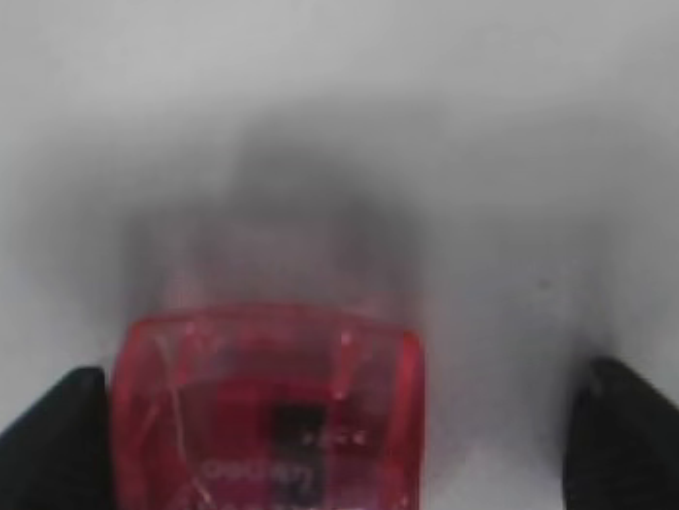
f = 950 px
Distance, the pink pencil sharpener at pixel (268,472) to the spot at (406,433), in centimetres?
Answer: 1.6
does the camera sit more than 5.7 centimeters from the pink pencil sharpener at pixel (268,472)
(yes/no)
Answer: Yes
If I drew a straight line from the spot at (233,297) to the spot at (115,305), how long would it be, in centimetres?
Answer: 1.6
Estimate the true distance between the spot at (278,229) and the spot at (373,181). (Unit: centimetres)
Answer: 1.4
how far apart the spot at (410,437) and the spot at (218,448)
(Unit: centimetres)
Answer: 2.2
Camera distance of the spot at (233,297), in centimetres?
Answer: 12.2
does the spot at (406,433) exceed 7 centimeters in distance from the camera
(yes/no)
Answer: Yes
